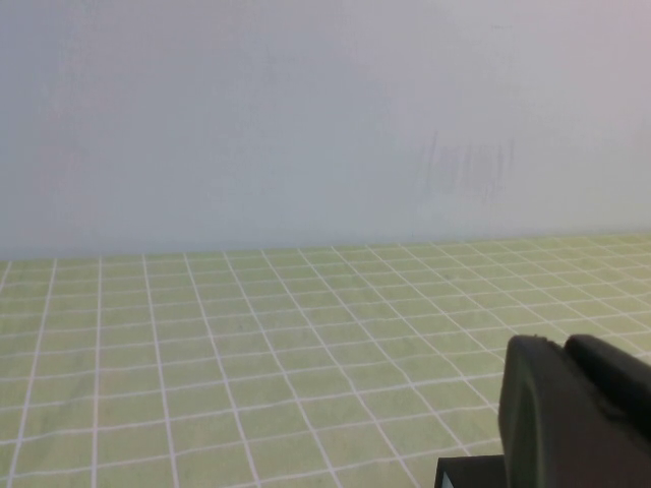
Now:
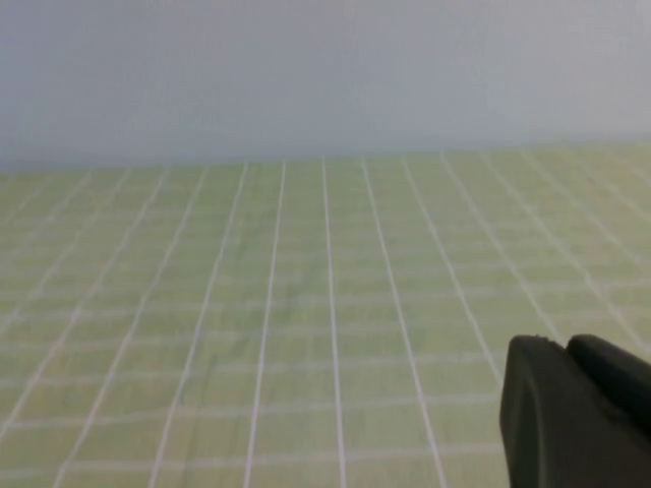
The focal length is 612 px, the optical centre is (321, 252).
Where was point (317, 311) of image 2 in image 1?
[77, 443]
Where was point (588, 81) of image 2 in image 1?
[354, 199]
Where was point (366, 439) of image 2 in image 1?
out of view
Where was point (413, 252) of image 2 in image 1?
[190, 367]
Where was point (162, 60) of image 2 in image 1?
out of view
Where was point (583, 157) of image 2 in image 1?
[353, 265]
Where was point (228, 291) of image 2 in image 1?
out of view
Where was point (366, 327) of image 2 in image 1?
[132, 458]
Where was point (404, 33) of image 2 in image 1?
[185, 146]
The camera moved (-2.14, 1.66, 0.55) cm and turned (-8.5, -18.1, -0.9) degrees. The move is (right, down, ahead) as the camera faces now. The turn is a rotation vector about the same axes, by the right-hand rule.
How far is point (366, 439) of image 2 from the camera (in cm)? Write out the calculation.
Same point in image 1: out of view, so can't triangulate
Estimated depth ≈ 32.5 cm
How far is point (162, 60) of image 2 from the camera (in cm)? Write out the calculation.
Same point in image 1: out of view, so can't triangulate
Estimated depth ≈ 67.8 cm
